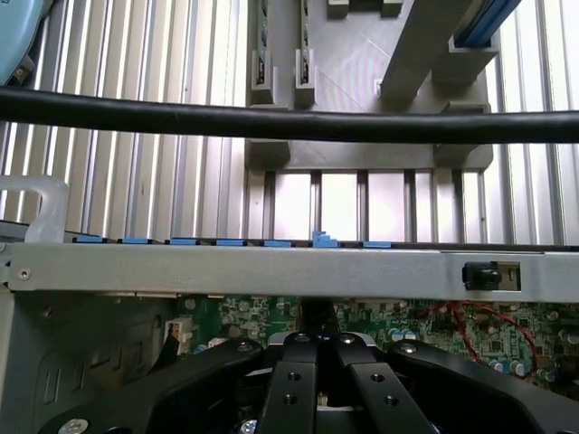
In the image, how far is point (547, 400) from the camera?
78 millimetres

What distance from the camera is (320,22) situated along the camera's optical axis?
0.319m

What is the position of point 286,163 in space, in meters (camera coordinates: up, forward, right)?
(0.049, 0.302, -0.002)

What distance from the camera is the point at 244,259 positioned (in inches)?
4.84

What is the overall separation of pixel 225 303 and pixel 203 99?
0.583ft

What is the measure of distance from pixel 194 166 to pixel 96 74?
0.422 feet

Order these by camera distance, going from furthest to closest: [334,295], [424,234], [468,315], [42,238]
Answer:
[424,234] → [468,315] → [42,238] → [334,295]

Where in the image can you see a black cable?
(272, 122)

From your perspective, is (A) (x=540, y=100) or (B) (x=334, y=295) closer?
(B) (x=334, y=295)

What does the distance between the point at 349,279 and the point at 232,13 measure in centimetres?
30.7

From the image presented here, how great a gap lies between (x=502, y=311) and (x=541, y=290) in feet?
0.543

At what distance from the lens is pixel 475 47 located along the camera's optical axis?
0.882 ft

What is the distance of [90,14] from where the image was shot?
13.13 inches

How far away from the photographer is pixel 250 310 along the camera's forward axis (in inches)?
10.71

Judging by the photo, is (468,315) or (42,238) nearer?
(42,238)

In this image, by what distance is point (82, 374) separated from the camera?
0.172 meters

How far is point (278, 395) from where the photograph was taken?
0.080 m

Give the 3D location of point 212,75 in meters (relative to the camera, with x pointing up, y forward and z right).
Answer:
(0.131, 0.318, -0.069)
